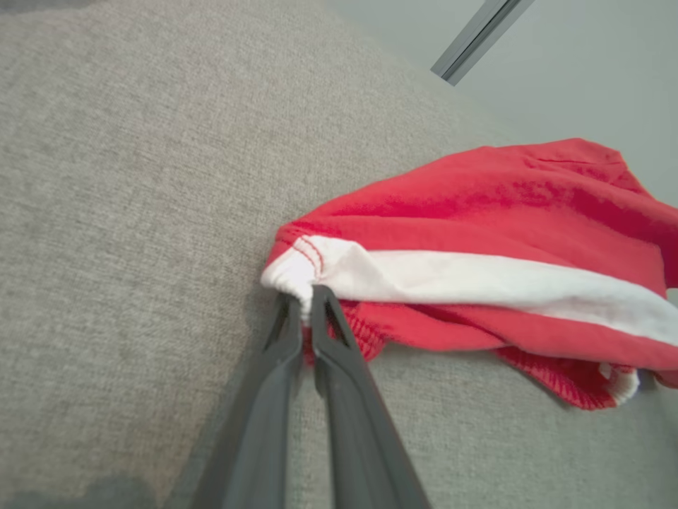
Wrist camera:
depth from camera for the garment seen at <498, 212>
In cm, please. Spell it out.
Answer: Eighteen centimetres.
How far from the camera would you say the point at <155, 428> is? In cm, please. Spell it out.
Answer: Eight centimetres.
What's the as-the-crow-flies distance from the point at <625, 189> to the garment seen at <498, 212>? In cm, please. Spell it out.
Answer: Fourteen centimetres.
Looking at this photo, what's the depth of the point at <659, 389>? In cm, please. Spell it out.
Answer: Twenty-five centimetres.
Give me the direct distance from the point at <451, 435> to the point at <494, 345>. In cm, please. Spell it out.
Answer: Four centimetres.
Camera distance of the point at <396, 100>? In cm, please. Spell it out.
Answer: Twenty-five centimetres.
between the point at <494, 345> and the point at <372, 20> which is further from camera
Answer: The point at <372, 20>.
